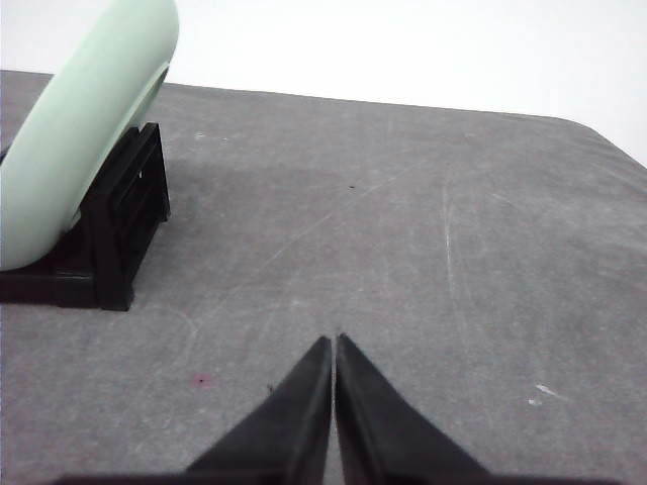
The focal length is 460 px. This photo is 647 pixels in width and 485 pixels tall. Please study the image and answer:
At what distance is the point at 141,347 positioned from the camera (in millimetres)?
262

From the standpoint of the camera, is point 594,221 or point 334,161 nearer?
point 594,221

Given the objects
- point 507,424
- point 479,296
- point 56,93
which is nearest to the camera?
point 56,93

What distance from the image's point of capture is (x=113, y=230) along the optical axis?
257 mm

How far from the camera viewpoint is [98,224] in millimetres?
251

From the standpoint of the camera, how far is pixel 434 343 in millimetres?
287

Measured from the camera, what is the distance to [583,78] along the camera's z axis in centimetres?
67.3

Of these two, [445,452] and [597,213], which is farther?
[597,213]

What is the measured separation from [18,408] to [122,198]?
12.0 cm

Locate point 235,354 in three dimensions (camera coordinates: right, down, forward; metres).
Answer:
(-0.056, 0.065, 0.264)

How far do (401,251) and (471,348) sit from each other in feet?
0.348

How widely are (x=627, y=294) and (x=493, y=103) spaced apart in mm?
424

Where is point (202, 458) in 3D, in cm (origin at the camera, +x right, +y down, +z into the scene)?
(-2.0, 3.3, 7.0)

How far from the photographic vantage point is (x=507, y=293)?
0.336 m

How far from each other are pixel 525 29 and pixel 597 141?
188mm

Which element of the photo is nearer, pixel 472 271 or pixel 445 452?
pixel 445 452

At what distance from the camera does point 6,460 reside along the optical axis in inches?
7.90

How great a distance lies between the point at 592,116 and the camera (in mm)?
704

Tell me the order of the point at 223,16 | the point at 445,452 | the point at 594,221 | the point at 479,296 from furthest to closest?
the point at 223,16 → the point at 594,221 → the point at 479,296 → the point at 445,452

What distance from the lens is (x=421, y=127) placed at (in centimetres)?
62.8

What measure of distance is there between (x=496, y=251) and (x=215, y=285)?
0.752 feet

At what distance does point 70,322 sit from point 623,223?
0.475 m

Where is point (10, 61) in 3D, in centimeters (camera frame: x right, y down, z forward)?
(-46.0, -25.8, 65.2)
